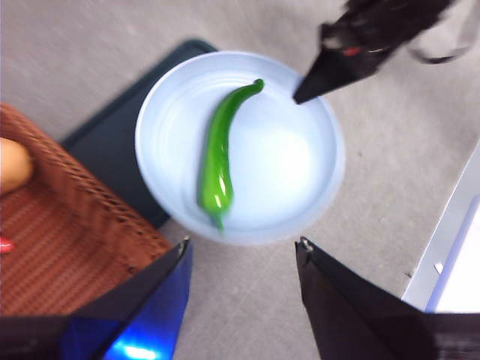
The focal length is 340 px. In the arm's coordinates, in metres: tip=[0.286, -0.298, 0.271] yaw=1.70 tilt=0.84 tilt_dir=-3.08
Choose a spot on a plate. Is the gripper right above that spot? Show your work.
Plate: at (300, 157)
Going straight down, the gripper lands at: (228, 319)
Error right in the image ≈ 0.071 m
Error up in the image ≈ 0.147 m
Image right, in the arm's axes = (cos(yaw), sin(yaw)) = (cos(1.70), sin(1.70)) = (-0.129, 0.992)
Image up, in the arm's axes = (-sin(yaw), cos(yaw)) = (-0.992, -0.129)
Move = error right × image right + error up × image up = 0.071 × (-0.129, 0.992) + 0.147 × (-0.992, -0.129) = (-0.155, 0.051) m
Target = tip + move = (0.286, -0.298) + (-0.155, 0.051) = (0.131, -0.247) m
Distance to move = √((-0.155)² + 0.051²) = 0.163 m
Lined up (within 0.02 m)? 0.163 ≥ 0.02, so no
